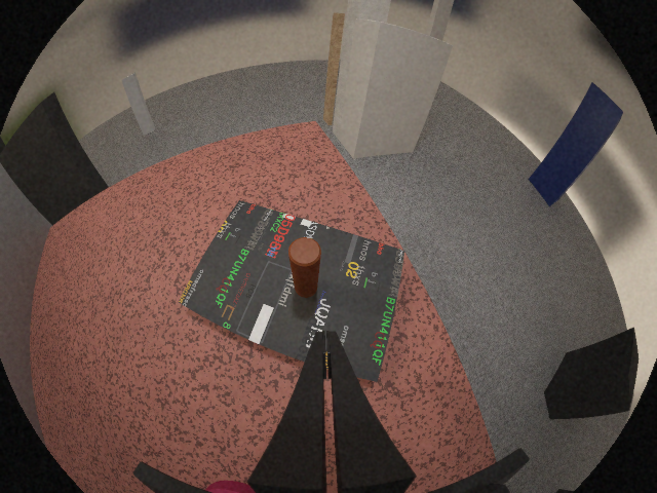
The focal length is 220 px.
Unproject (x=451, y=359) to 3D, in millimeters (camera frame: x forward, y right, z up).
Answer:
(215, 154, -143)

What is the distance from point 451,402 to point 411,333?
0.11 m

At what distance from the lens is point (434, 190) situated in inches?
53.08

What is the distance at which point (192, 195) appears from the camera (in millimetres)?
311

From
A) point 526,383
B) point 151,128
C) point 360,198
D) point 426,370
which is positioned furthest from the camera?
point 151,128

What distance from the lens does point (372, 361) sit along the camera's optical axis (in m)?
0.19

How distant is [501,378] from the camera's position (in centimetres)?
73.1

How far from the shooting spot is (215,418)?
0.528 ft

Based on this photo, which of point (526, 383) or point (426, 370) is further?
point (526, 383)

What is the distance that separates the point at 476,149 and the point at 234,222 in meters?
2.59

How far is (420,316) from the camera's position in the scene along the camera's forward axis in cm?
24.3

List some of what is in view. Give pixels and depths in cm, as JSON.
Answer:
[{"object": "cylinder", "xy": [305, 265], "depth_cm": 15.0}, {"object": "book", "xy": [269, 301], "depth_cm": 21.3}]

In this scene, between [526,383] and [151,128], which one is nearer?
[526,383]

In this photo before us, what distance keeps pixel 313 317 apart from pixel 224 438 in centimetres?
18.0

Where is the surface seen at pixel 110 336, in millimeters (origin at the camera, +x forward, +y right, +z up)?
(177, -317, -130)

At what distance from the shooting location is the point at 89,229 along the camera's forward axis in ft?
0.84

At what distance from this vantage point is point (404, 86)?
1.00 metres

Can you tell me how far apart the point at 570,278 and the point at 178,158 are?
2768mm
